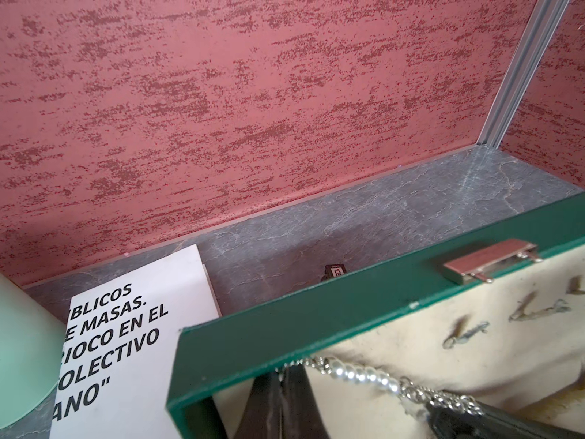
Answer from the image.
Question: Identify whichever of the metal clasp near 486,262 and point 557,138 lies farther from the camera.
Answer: point 557,138

